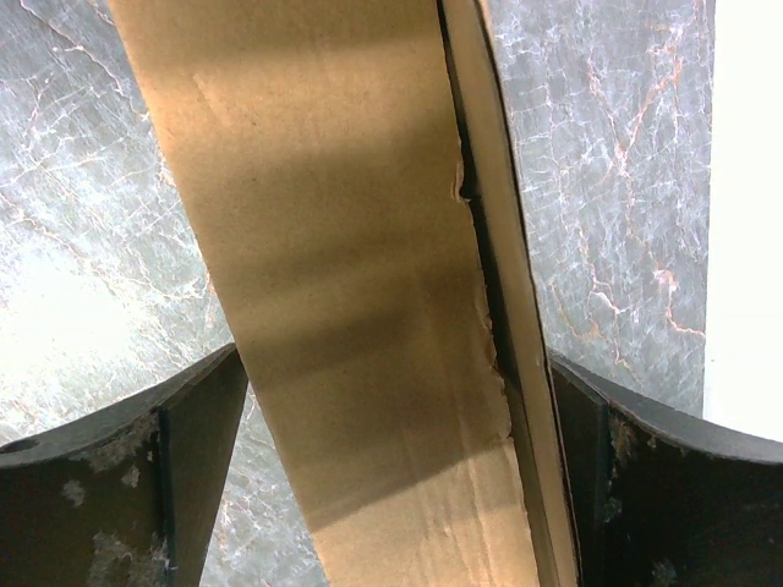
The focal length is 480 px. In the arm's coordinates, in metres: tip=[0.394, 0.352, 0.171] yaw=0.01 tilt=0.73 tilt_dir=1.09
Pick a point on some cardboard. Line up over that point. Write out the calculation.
Cardboard: at (302, 115)
Going straight down, the gripper lands at: (382, 352)
Gap right in the image: about -0.030 m
Gap up in the image: about 0.064 m
Image right, in the arm's axes = (cos(yaw), sin(yaw)) = (cos(0.01), sin(0.01)) = (1.000, 0.010)
Image up, in the arm's axes = (-sin(yaw), cos(yaw)) = (-0.010, 1.000)
Move = gap right * image right + gap up * image up = -0.030 * (1.000, 0.010) + 0.064 * (-0.010, 1.000) = (-0.031, 0.064) m
Target = tip + move = (0.394, 0.352) + (-0.031, 0.064) = (0.363, 0.416) m
Distance to move = sqrt((-0.031)^2 + 0.064^2) = 0.071 m
Lined up before moving (within 0.02 m)? 0.071 >= 0.02, so no
